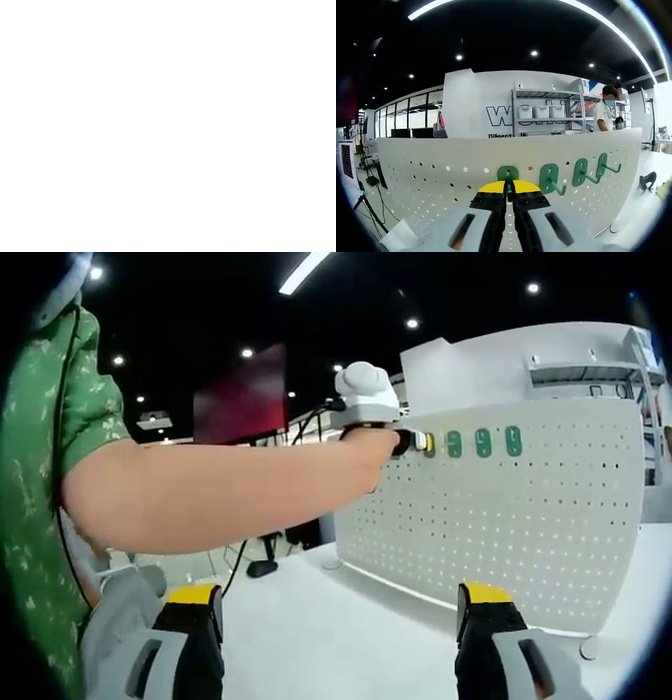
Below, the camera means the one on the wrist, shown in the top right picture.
Input: Would the green hook seen at (x=507, y=174) make it through a 0.01 m-wide passage? (yes/no)
Output: No.
Input: What distance separates the pegboard seen at (x=430, y=184) from the green hook seen at (x=507, y=174), in meters?
Output: Around 0.12 m.
Input: For this image, determine the depth of the pegboard seen at (x=430, y=184). Report lengths in meters.
Output: Around 0.12 m.
